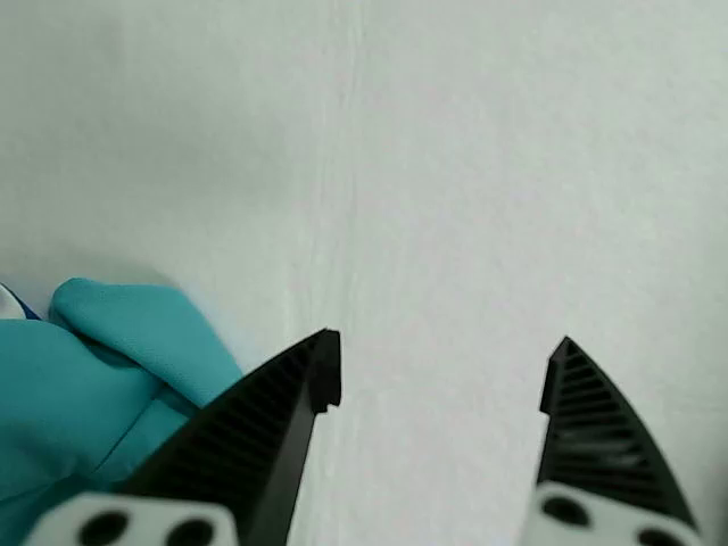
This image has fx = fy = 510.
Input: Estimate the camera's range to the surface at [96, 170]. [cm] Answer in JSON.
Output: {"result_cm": 24.3}
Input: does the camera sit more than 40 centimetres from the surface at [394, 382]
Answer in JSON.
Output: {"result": false}
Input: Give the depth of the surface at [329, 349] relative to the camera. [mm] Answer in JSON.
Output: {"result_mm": 125}
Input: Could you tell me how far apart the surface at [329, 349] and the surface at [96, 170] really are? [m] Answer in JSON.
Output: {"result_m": 0.180}
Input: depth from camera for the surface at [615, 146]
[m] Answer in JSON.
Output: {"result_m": 0.230}
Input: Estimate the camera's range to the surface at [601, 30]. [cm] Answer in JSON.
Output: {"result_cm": 22.7}
